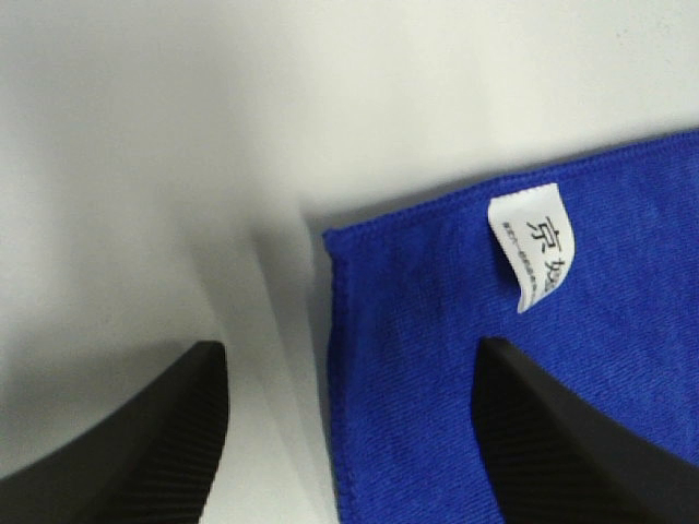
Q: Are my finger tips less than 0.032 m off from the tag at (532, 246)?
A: No.
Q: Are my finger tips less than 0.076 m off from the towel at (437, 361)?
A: Yes.
